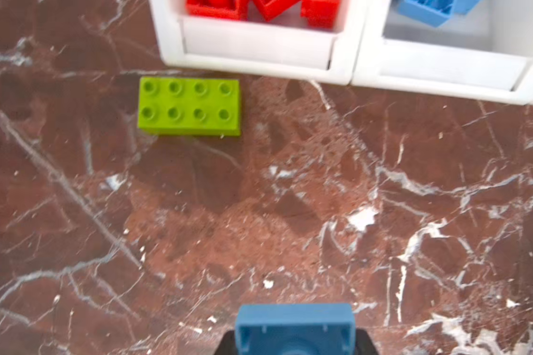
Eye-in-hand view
Q: Which one is more in the foreground, the lime green lego at column 182, row 105 or the blue lego at column 293, row 340?
A: the blue lego
Q: Could you tell me how long the lime green lego at column 182, row 105 is in the real world? Use millimetres.
A: about 64 millimeters
Q: What width must the gripper clear to close on the lime green lego at column 182, row 105? Use millimetres.
A: about 35 millimeters
Q: How far apart are the blue lego at column 293, row 340 and the lime green lego at column 182, row 105 in real space, point to point? Use millimetres.
A: about 166 millimeters
